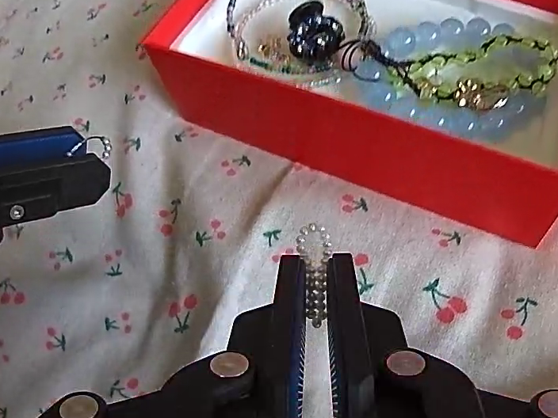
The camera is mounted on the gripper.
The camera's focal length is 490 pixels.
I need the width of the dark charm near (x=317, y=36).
2.5 centimetres

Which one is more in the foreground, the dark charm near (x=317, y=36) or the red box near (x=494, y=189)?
the red box

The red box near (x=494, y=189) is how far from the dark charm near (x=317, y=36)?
9.3 centimetres

